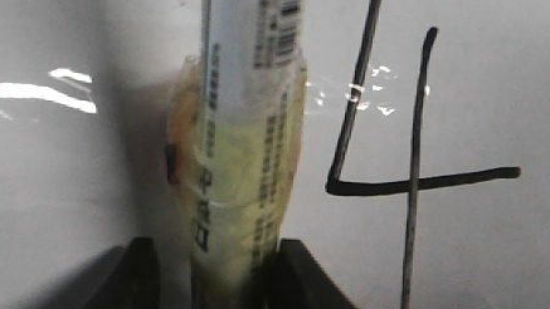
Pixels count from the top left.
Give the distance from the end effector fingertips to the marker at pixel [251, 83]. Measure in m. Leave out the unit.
0.047

